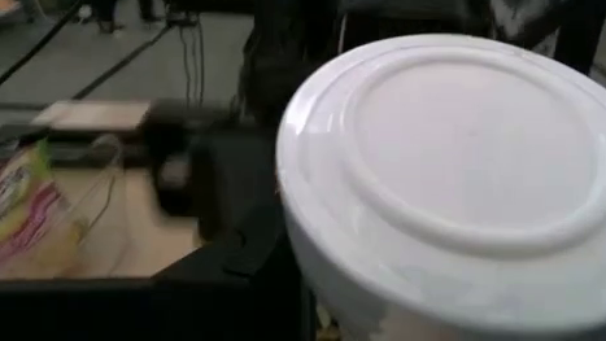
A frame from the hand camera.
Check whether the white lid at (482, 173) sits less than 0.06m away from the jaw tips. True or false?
true
